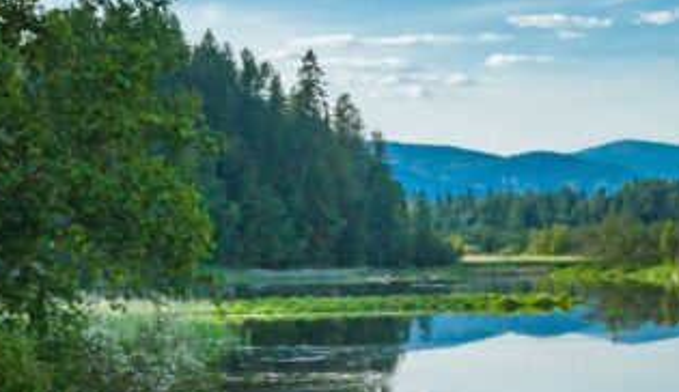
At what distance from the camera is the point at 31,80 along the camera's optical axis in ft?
52.6

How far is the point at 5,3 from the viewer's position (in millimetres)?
15663

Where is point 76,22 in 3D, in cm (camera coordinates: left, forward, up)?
(256, 1593, 169)

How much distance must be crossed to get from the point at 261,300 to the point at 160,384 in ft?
144

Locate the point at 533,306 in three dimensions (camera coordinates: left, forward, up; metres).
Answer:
(-7.82, 65.38, -4.48)

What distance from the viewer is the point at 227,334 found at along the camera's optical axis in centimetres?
4746

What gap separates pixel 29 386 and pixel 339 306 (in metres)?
42.9

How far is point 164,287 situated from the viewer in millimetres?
15716

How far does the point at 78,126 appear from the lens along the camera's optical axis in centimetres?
1534

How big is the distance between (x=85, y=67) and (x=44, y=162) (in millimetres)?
1460

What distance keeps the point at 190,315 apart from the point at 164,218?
117ft

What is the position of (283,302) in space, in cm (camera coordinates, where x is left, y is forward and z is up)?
(220, 6367, -418)

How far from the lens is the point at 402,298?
227 ft

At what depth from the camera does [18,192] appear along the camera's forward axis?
14096 mm

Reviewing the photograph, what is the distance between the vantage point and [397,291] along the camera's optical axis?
79.4 metres

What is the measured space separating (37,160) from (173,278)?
2.07m

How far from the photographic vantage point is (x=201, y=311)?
54.2m

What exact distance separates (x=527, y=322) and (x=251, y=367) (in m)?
22.0
